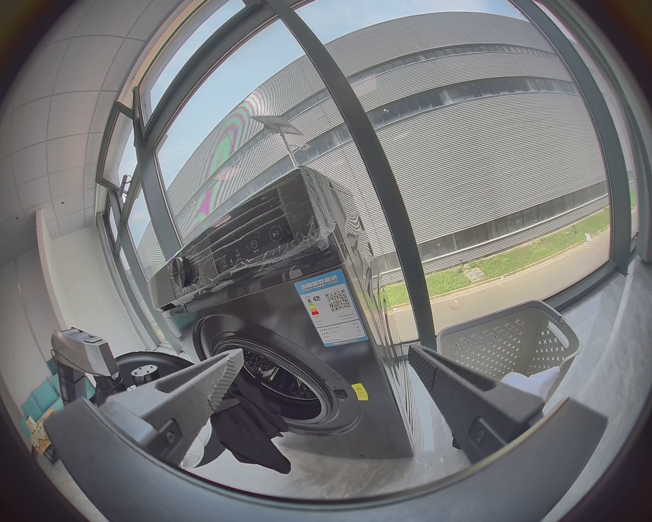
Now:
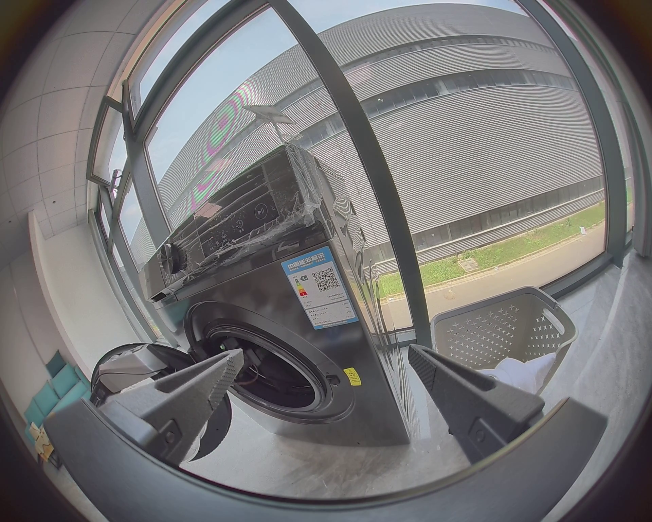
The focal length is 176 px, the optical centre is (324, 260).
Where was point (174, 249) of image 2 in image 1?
[186, 263]
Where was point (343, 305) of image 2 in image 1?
[354, 324]
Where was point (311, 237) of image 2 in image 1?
[325, 260]
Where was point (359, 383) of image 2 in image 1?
[366, 398]
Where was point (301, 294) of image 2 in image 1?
[312, 313]
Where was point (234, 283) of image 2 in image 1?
[246, 300]
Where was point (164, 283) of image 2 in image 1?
[174, 295]
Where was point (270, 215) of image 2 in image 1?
[285, 238]
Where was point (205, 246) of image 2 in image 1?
[218, 263]
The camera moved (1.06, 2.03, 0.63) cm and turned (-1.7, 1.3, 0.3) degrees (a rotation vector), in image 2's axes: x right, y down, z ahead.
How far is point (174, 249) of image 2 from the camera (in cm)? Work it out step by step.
Match in image 1: (186, 263)
Lens distortion: too large to triangulate
Depth by eye ≈ 26.5 cm
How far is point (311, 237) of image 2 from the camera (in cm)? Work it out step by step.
Match in image 1: (325, 260)
Lens distortion: small
With the camera's turn undone = (325, 260) rotated by (1.7, -1.3, -0.3) degrees = (321, 255)
Shift in y = 255 - 237 = 18 px
Pixels from centre = 255 - 260 = -5 px
Depth = (focal length × move down - pixels from centre × move ahead) / shift = (176 × 2.03 - (-5) × 0.63) / 18 = (357.28 - (-3.15)) / 18 = 360.43 / 18 = 20.0 cm
